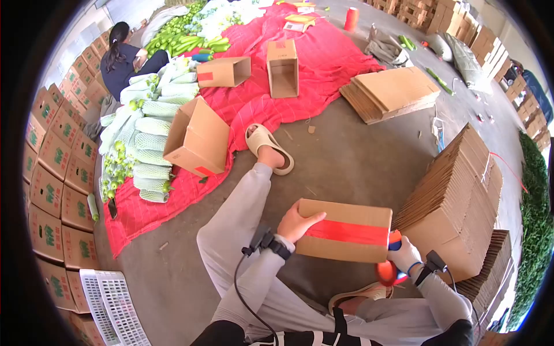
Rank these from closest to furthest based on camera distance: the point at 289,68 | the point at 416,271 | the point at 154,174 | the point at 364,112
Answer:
the point at 416,271
the point at 154,174
the point at 364,112
the point at 289,68

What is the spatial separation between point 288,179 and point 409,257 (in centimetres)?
55.6

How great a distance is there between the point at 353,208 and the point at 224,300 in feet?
1.249

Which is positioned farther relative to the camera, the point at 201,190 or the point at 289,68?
the point at 289,68

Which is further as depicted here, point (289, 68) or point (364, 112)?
point (289, 68)

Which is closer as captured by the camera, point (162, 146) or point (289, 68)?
point (162, 146)

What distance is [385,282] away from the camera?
41.0 centimetres

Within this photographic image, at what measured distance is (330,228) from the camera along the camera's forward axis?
43.5 cm

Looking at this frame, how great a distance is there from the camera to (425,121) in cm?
87.8

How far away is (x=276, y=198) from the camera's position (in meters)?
0.721

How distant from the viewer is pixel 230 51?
116.9 cm

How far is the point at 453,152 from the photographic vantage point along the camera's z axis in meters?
0.516

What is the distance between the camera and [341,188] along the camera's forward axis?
0.733 meters

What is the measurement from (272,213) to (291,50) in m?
0.774

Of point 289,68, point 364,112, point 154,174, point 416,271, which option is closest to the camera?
point 416,271

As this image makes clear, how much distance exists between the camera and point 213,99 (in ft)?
3.101

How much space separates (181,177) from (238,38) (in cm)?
145.1

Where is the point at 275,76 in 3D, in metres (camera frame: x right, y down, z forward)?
(-0.105, -0.618, 0.970)

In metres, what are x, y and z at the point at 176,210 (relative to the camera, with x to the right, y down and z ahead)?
(-0.543, 0.160, 0.689)

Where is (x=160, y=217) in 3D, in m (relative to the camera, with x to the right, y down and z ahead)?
(-0.640, 0.197, 0.668)

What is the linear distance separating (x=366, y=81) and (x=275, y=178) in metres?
0.671

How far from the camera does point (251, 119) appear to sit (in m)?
0.854

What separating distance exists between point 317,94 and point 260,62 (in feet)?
1.759
